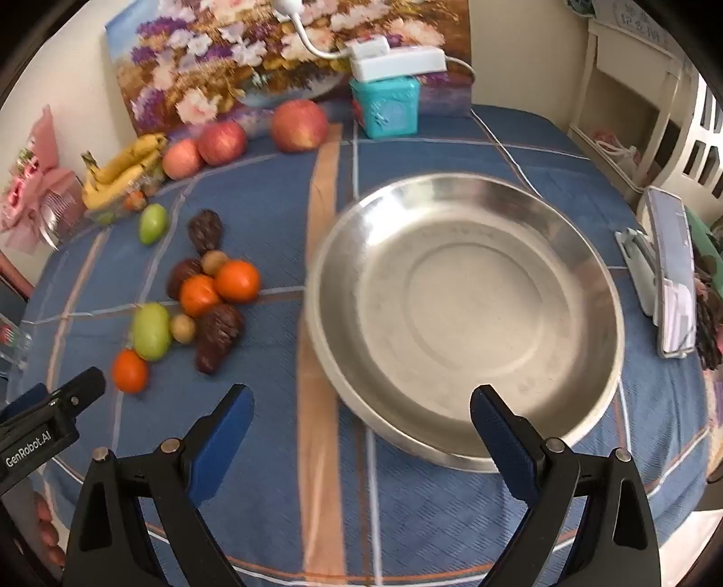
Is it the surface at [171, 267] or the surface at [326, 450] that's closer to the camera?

The surface at [326, 450].

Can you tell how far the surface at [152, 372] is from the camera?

19.1 cm.

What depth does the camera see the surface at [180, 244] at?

26.3 cm.

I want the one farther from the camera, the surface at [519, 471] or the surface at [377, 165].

The surface at [377, 165].

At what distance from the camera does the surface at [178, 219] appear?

28.6 cm.

